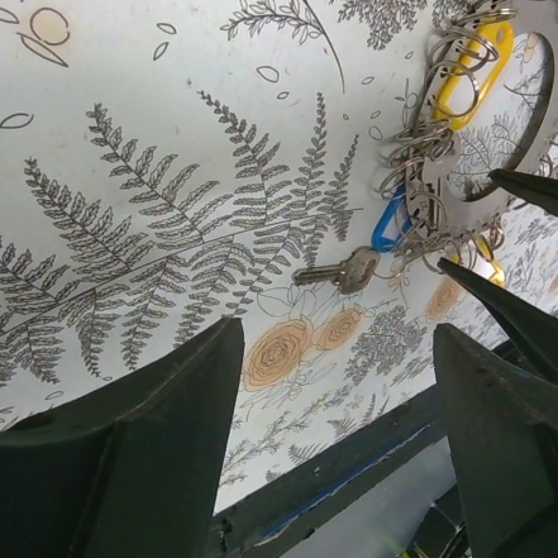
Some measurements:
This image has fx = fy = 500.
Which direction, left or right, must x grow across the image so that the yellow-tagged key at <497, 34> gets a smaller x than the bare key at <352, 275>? left
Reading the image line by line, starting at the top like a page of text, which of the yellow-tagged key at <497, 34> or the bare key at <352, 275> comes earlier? the yellow-tagged key
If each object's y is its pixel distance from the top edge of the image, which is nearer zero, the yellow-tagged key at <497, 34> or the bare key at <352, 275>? the yellow-tagged key
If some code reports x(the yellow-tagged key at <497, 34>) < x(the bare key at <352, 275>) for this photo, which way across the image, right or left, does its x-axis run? left
